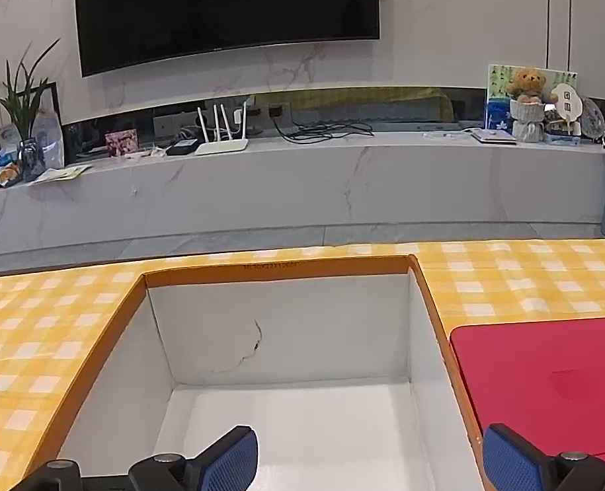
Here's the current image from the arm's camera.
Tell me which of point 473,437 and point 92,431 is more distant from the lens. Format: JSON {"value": "point 92,431"}
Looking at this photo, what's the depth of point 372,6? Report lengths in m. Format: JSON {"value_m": 1.60}
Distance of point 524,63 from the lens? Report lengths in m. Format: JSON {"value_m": 1.70}
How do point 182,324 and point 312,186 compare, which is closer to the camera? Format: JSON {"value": "point 182,324"}
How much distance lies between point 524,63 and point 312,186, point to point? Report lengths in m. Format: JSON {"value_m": 0.96}
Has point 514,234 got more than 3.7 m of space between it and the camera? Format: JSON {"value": false}
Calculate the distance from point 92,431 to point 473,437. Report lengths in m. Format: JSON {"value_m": 0.21}
